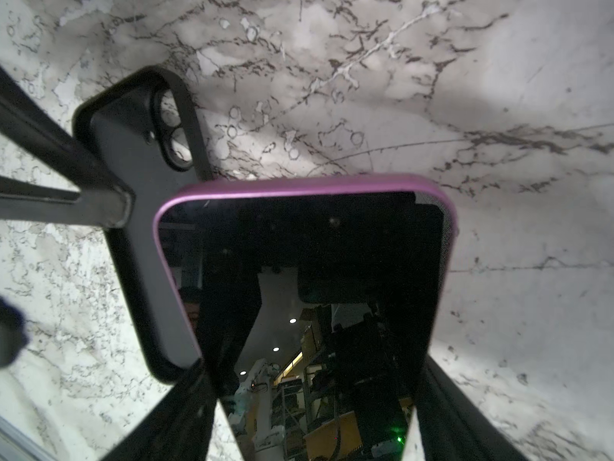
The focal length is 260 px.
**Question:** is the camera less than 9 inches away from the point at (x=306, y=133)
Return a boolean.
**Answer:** True

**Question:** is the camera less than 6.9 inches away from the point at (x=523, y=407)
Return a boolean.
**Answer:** True

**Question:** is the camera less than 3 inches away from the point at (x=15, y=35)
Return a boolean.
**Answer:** False

